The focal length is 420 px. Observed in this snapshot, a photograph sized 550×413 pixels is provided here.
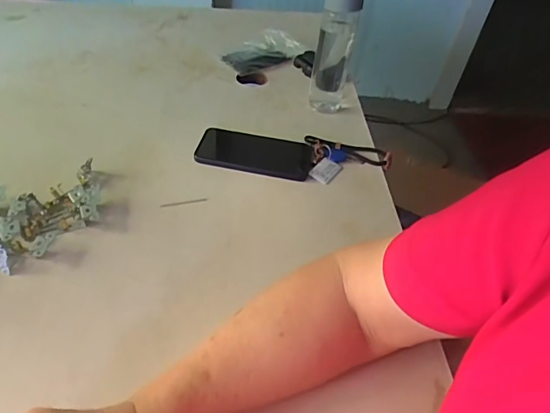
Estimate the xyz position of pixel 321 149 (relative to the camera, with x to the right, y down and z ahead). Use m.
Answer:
(0.070, -0.086, 0.642)

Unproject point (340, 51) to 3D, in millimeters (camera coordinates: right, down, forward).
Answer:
(109, -262, 724)

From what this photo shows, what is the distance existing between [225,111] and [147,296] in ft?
1.402

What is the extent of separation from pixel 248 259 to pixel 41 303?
0.752ft

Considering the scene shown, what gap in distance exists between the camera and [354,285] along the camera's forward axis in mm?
378

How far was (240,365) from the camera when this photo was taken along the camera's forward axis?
34.3 centimetres

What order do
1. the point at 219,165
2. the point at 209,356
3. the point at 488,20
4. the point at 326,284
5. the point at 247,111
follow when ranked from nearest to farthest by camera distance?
the point at 209,356, the point at 326,284, the point at 219,165, the point at 247,111, the point at 488,20

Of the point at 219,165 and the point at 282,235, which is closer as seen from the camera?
the point at 282,235

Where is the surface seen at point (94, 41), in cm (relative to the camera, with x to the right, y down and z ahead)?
(-33.7, -30.7, 76.2)

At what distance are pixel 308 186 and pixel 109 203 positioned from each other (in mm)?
269

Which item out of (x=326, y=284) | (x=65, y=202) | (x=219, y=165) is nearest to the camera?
(x=326, y=284)

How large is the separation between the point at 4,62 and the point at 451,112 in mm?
2124

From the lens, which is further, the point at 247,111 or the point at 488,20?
the point at 488,20

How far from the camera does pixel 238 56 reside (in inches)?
32.86

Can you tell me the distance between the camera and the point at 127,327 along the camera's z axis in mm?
410

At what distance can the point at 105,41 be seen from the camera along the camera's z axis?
2.478ft

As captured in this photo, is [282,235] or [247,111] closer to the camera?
[282,235]

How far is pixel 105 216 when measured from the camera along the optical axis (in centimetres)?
51.2

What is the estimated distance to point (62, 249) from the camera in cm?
47.3

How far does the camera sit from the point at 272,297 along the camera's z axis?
38.3 cm

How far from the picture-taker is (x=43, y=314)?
0.413 meters

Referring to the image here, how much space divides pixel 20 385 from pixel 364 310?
1.032 feet

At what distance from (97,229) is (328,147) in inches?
13.81
